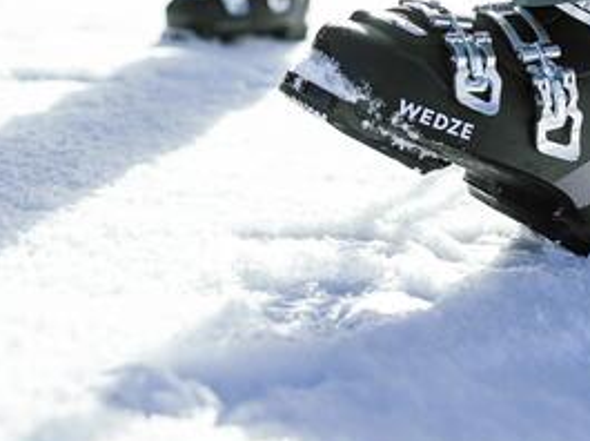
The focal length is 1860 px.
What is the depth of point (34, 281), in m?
1.360
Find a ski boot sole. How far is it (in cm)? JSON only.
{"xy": [477, 174], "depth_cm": 153.0}
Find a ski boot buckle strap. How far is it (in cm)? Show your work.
Pixel: (544, 81)
Edges: (510, 5), (577, 159)
Apparent span = √((577 − 510)² + (159 − 5)²) = 168 px
Actual span ≈ 13.4 cm
Depth = focal length × actual span ÷ apparent span = 1860 × 13.4 ÷ 168 = 148.4 cm
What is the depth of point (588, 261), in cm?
149.6
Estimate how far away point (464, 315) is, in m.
1.355
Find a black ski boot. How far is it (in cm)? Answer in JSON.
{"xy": [524, 96], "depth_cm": 148.0}
